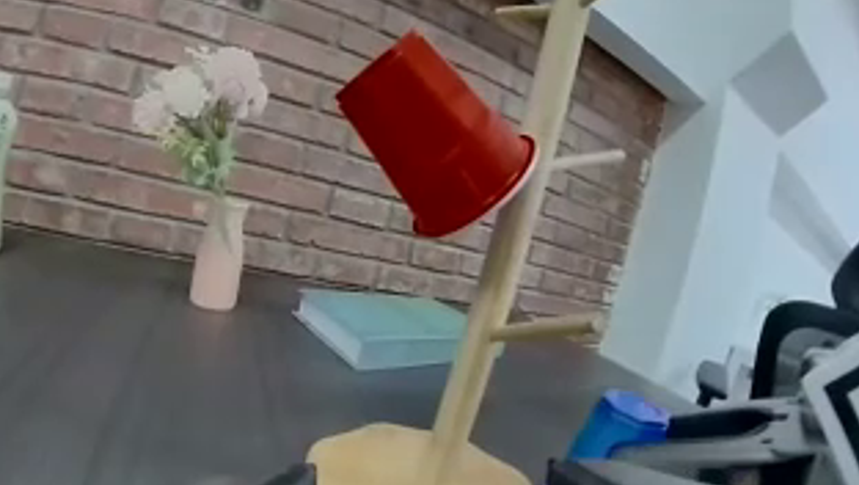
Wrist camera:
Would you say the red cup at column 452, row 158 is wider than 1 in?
yes
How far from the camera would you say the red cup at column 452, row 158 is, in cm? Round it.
17 cm
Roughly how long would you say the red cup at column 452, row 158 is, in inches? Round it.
3 in
